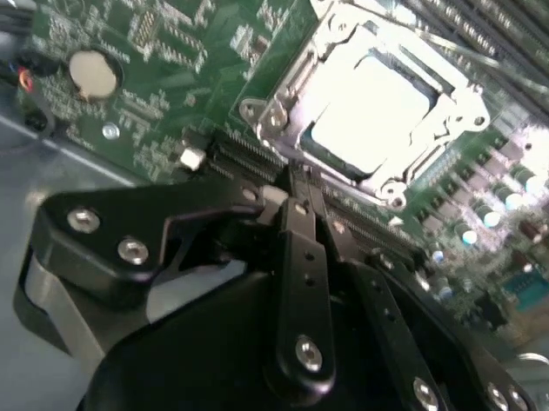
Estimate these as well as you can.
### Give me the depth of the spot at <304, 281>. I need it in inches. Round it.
3 inches

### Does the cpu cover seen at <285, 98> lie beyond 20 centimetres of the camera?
no

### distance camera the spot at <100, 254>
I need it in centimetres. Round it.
7 centimetres

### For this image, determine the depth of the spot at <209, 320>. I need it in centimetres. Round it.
7 centimetres

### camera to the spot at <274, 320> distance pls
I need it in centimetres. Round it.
7 centimetres

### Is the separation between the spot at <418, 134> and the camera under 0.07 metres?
no

